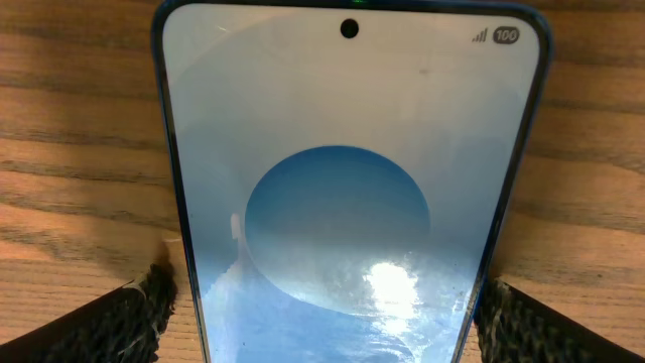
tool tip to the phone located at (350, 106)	5.7cm
